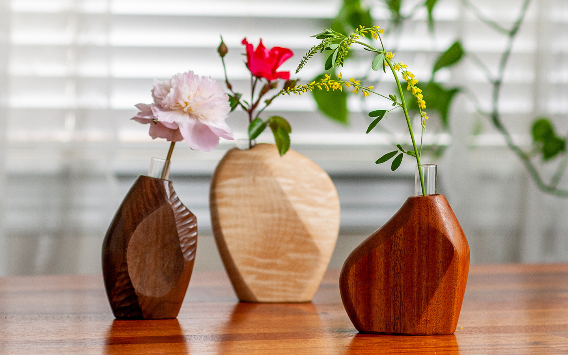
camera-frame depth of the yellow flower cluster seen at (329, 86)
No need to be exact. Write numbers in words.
Seventy-seven centimetres
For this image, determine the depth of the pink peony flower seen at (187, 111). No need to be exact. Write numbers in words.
Eighty-one centimetres
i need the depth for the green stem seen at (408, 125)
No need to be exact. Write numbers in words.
Seventy-three centimetres
